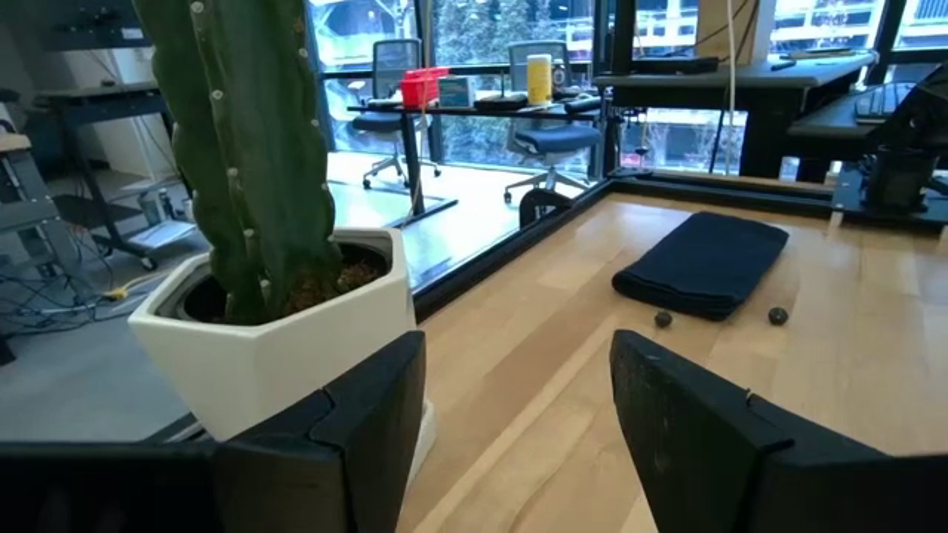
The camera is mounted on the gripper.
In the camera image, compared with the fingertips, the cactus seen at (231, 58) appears higher.
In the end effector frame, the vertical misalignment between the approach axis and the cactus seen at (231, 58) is 2.8in up.
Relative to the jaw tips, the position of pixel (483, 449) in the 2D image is lower.
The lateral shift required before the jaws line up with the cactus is 4.4in to the left.
